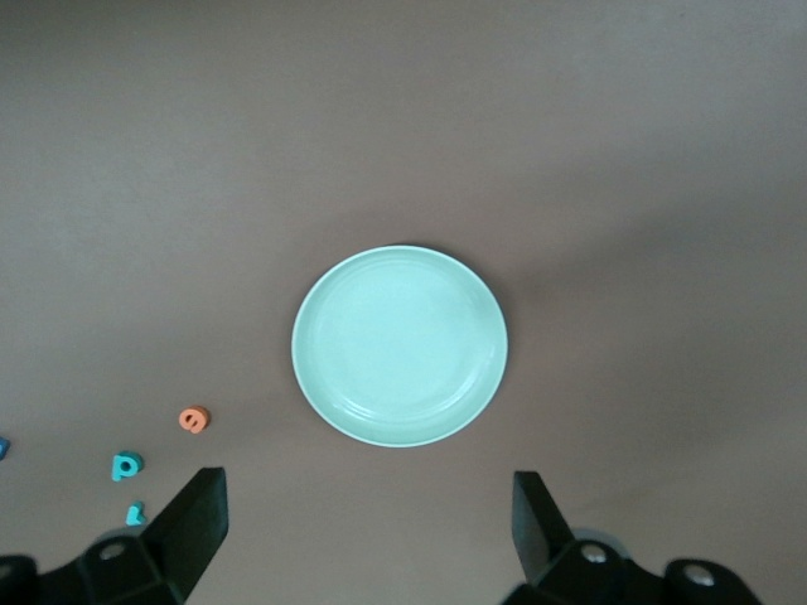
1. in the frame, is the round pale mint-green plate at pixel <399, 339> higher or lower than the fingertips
higher
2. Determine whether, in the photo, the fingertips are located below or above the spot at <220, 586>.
above
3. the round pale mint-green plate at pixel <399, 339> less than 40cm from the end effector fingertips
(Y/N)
Y
